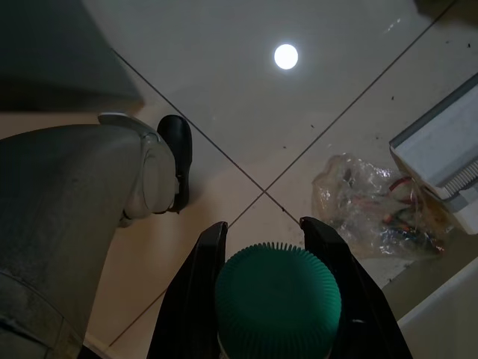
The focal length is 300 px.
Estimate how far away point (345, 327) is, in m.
0.067
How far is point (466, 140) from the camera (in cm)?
54.1
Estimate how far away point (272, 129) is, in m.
0.601
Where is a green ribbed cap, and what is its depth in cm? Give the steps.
Location: (279, 303)
Opposite edges: (216, 301), (340, 301)
Apparent span = 340 - 216 = 124 px
Actual span ≈ 2.9 cm
Depth = focal length × actual span / apparent span = 300 × 2.9 / 124 = 7.0 cm
